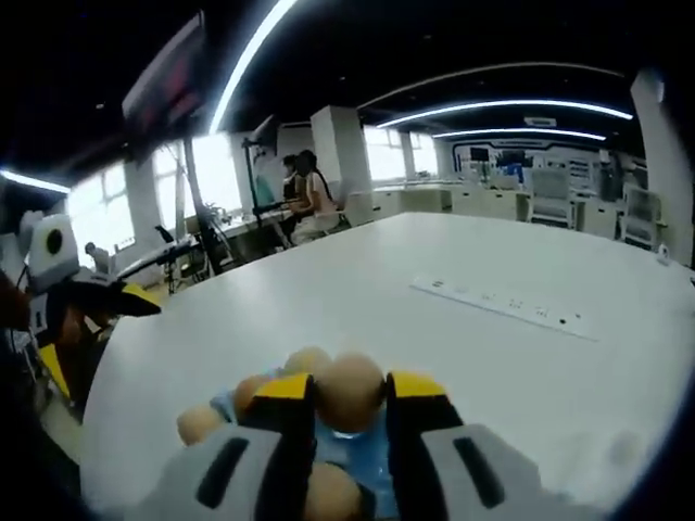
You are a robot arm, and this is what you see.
* **nearer of the power strip located at <505, 308> and point <392, 219>:** The power strip located at <505, 308>
* **point <333, 124> depth from viewpoint:** 3517 millimeters
* **camera-to-point <356, 364> distance:** 112 millimeters
* **estimated 3D distance, point <354, 358> to the power strip located at <505, 308>:** 233 millimeters
* **point <299, 275> camera depth:** 466 millimeters
* **camera range to point <202, 421>:** 100 millimeters
* **more remote of point <354, 358> and point <250, 179>:** Point <250, 179>
